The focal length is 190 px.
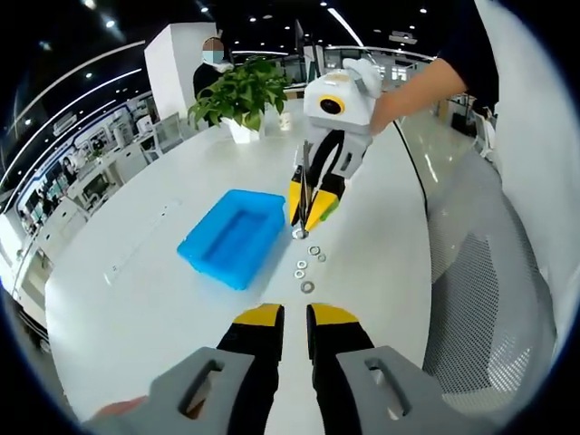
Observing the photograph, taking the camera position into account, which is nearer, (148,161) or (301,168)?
(301,168)

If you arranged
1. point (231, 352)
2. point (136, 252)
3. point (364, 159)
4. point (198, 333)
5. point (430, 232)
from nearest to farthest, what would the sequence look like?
1. point (231, 352)
2. point (198, 333)
3. point (430, 232)
4. point (136, 252)
5. point (364, 159)

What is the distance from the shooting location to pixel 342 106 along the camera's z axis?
16.2 centimetres

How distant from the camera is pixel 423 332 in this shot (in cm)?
17.0

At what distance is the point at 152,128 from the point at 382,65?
19.269ft

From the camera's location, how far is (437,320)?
0.622 ft

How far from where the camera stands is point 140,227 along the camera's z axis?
39.6cm

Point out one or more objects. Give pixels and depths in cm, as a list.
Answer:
- potted green plant [240, 95]: 50.3 cm

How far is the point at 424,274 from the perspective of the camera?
231mm

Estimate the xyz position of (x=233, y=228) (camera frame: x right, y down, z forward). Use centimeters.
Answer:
(-11.4, 1.9, 35.1)

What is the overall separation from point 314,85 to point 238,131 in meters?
0.61

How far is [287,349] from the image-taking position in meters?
0.19

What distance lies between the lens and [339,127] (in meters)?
0.20

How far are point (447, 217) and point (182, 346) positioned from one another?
18.90 inches

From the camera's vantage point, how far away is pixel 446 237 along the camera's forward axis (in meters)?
0.26

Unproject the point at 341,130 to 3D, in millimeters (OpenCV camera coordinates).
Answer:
(58, -108, 211)

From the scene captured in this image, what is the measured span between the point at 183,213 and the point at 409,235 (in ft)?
1.60

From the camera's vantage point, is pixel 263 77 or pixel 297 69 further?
pixel 297 69
